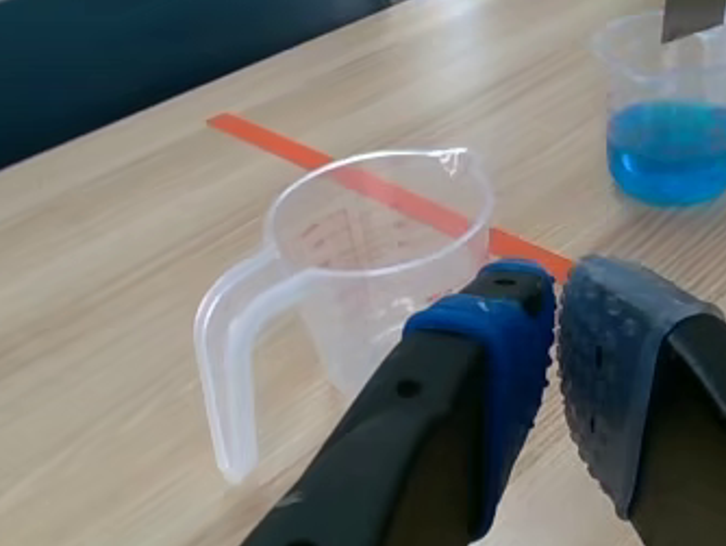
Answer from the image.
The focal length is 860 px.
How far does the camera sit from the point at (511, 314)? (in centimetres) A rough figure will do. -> 9
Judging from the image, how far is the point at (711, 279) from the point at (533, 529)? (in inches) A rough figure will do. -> 7
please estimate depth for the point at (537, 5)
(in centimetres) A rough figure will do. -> 77
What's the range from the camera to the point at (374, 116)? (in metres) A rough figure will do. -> 0.63
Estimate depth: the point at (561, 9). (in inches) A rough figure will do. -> 30
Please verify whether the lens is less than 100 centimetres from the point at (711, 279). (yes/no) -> yes
